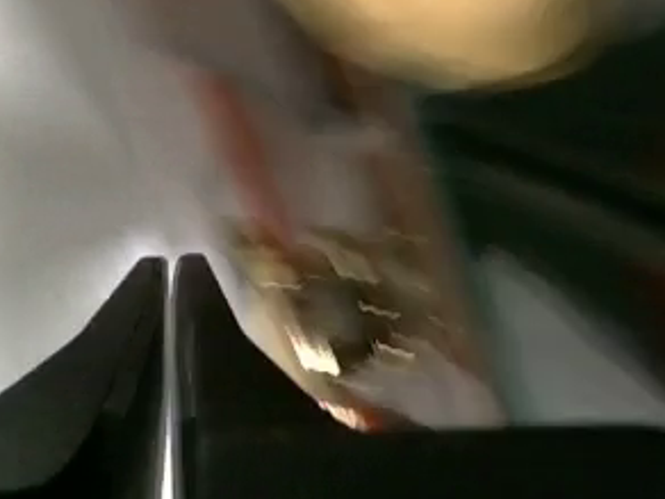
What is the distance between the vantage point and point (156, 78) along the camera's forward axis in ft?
0.489

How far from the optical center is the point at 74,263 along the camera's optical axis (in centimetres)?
15.6

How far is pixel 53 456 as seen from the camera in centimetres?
7.1

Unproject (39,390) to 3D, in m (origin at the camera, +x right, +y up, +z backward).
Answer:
(-0.029, -0.014, -0.089)

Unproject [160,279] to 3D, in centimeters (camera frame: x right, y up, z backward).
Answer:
(-2.5, -0.4, -13.0)

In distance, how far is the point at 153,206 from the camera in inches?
6.22

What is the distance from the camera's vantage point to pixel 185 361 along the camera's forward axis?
9.9 cm

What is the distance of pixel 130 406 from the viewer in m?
0.086

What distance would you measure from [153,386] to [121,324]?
15 mm

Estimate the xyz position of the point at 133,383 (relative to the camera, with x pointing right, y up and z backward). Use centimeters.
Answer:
(-2.0, -1.4, -9.2)

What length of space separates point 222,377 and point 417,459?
6.1 cm

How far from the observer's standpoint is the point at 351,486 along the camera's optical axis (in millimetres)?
34

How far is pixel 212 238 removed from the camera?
162 millimetres

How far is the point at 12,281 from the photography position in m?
0.152
